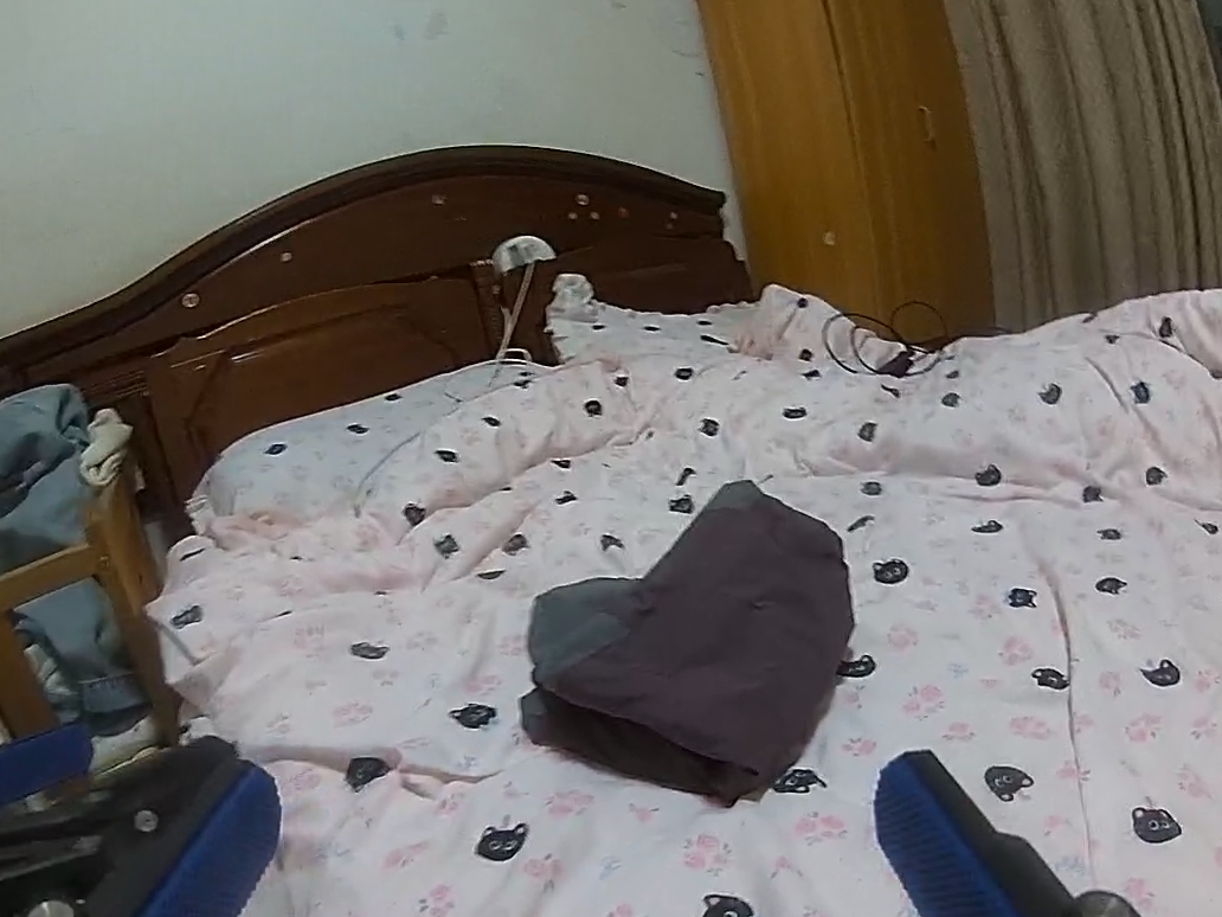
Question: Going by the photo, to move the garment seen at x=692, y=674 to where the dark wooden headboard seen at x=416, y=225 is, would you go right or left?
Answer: left

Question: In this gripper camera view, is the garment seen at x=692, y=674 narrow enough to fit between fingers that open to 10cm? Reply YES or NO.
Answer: NO.

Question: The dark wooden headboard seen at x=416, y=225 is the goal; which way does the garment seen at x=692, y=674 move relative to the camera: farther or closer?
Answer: farther

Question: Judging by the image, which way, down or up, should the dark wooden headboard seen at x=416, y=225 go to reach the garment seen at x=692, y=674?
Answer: down

